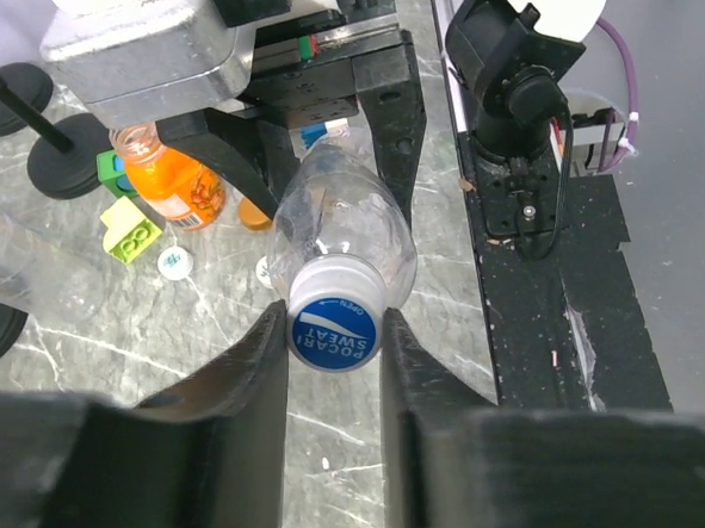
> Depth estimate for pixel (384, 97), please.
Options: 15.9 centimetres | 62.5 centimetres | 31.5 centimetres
15.9 centimetres
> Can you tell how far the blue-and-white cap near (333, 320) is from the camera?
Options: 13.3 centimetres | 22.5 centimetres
13.3 centimetres
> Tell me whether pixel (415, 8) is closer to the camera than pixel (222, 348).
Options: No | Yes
No
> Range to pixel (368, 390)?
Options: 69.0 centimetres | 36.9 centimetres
36.9 centimetres
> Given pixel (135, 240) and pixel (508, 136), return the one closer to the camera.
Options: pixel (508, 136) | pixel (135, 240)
pixel (508, 136)
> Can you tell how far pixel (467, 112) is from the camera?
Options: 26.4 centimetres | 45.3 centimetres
45.3 centimetres
